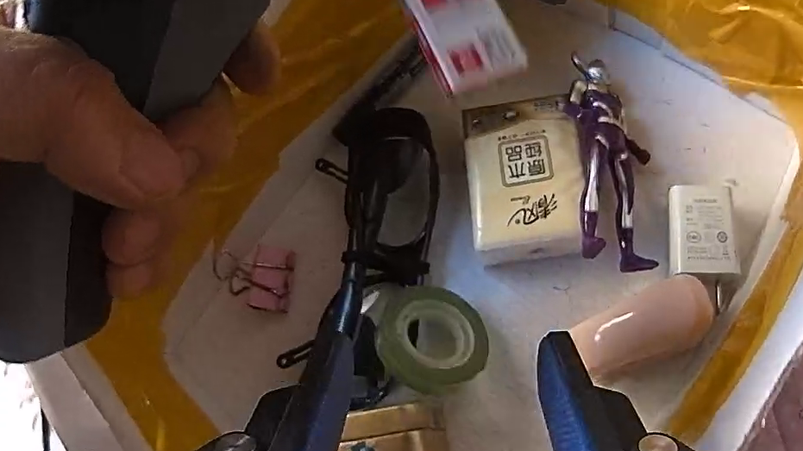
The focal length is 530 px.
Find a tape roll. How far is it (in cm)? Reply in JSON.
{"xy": [448, 353], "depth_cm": 21.9}
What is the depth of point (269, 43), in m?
0.142
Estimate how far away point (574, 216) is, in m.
0.221
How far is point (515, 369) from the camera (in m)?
0.226
